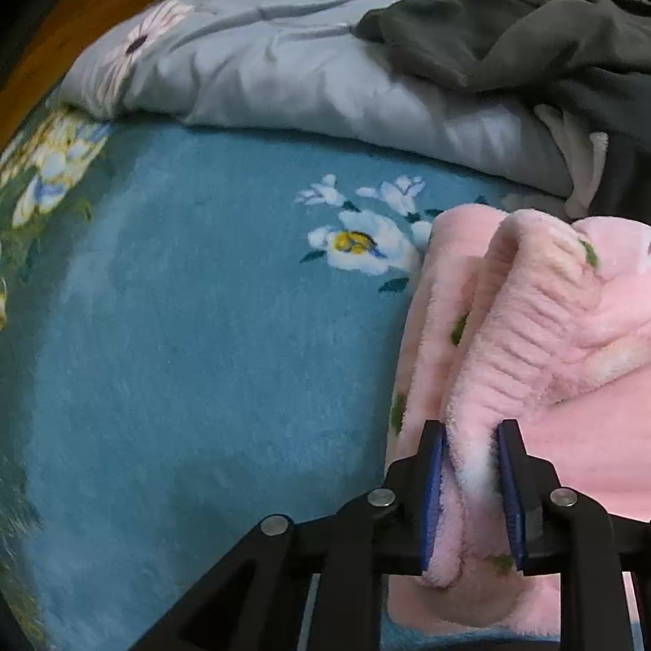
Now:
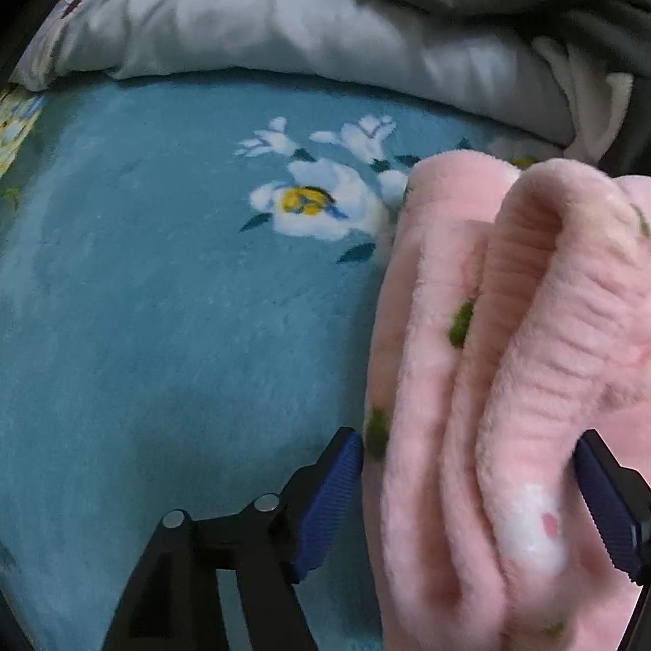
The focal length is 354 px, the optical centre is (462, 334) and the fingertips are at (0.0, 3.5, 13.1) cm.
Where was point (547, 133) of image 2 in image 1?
[551, 188]
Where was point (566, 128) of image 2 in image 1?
[566, 183]
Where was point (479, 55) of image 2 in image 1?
[490, 124]
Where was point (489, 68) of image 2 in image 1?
[499, 134]
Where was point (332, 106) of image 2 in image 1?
[373, 167]
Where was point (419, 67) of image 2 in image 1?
[441, 135]
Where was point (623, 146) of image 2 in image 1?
[608, 194]
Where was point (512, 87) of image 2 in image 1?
[518, 150]
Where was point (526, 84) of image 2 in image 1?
[530, 147]
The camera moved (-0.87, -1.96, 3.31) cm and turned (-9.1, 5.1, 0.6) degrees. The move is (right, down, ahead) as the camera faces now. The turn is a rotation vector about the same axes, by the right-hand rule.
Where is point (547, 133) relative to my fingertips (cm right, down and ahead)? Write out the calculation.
In image 1: (551, 188)
Lens distortion: too large to triangulate
Estimated depth ≈ 17.9 cm
Right of the camera ≈ 5.0 cm
Down from the camera ≈ -11.8 cm
From the fingertips = (right, down, depth) - fingertips = (5.0, -11.8, 17.9) - (0.0, 3.5, 13.1) = (5.0, -15.3, 4.8) cm
Is that point where the fingertips would close? no
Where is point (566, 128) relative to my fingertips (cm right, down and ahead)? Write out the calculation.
In image 1: (566, 183)
Lens distortion: too large to triangulate
Estimated depth ≈ 17.3 cm
Right of the camera ≈ 6.0 cm
Down from the camera ≈ -12.0 cm
From the fingertips = (right, down, depth) - fingertips = (6.0, -12.0, 17.3) - (0.0, 3.5, 13.1) = (6.0, -15.5, 4.2) cm
Is that point where the fingertips would close? no
